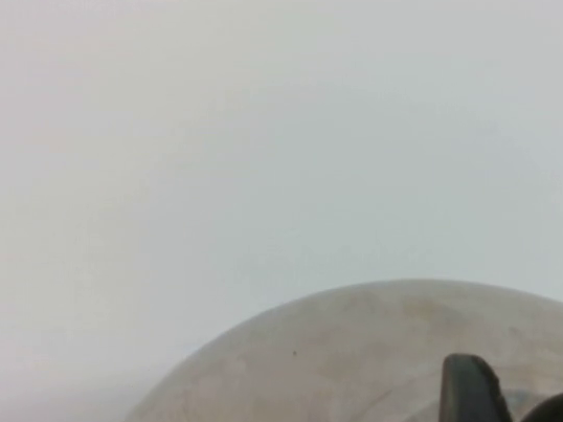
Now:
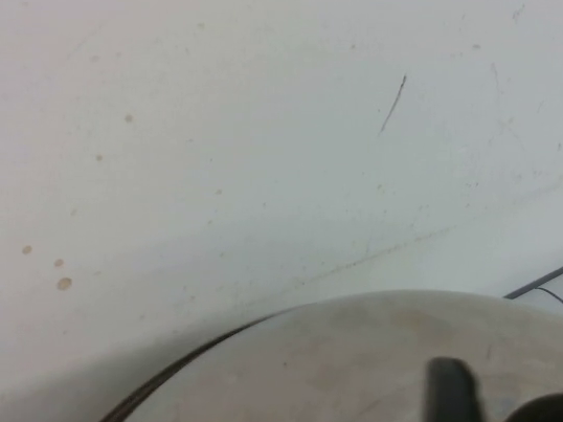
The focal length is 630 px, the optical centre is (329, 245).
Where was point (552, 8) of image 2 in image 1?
out of view
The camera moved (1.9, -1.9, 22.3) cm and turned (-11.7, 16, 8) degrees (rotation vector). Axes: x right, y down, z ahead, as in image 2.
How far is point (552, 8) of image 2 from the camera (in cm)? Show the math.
Match in image 1: out of view, so can't triangulate
Depth by eye ≈ 38.9 cm
